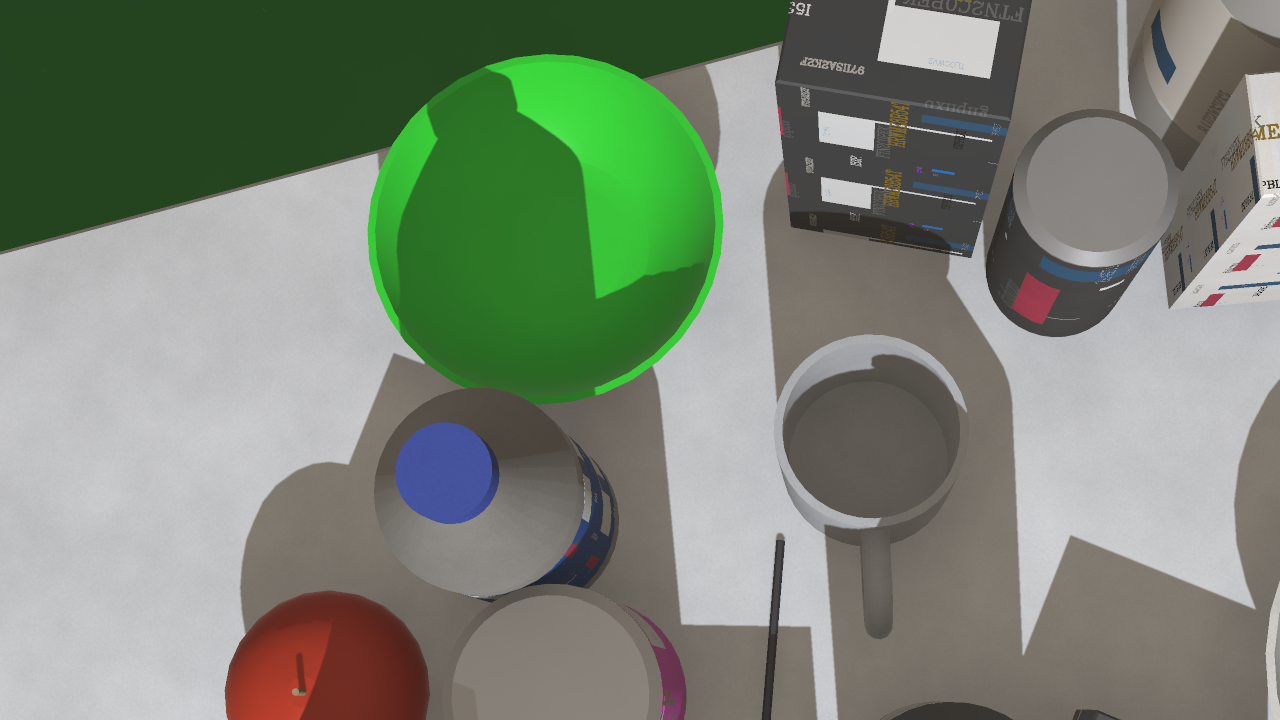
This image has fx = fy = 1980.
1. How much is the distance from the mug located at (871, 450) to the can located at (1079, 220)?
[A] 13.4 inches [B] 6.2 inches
B
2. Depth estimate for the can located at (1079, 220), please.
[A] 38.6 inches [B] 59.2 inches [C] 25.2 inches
C
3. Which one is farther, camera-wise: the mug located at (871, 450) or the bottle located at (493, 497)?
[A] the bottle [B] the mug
B
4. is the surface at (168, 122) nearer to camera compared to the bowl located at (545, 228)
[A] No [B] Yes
A
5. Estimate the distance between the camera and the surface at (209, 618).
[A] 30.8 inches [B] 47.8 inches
A
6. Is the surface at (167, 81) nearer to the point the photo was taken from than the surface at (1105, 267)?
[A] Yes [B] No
B
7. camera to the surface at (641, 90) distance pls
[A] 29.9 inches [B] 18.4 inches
A
